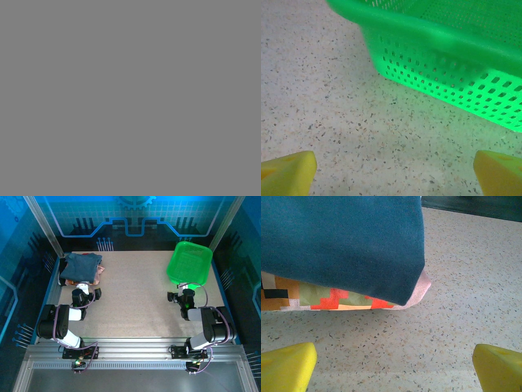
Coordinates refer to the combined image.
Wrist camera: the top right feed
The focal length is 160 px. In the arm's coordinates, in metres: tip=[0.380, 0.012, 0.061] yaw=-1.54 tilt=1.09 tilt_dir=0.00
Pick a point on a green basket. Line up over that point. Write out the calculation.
Green basket: pixel (444, 81)
Spot straight below the gripper: (391, 176)
Error right in the picture ≈ 0.046 m
Error up in the picture ≈ 0.069 m
Picture right, in the arm's axes = (cos(yaw), sin(yaw)) = (cos(-1.54), sin(-1.54)) = (0.031, -1.000)
Picture up, in the arm's axes = (-sin(yaw), cos(yaw)) = (1.000, 0.031)
Move = error right × picture right + error up × picture up = 0.046 × (0.031, -1.000) + 0.069 × (1.000, 0.031) = (0.070, -0.044) m
New position = tip + move = (0.380, 0.012) + (0.070, -0.044) = (0.450, -0.032) m
Distance to move = √(0.070² + (-0.044)²) = 0.083 m
Lined up already (within 0.02 m)? 0.083 ≥ 0.02, so no
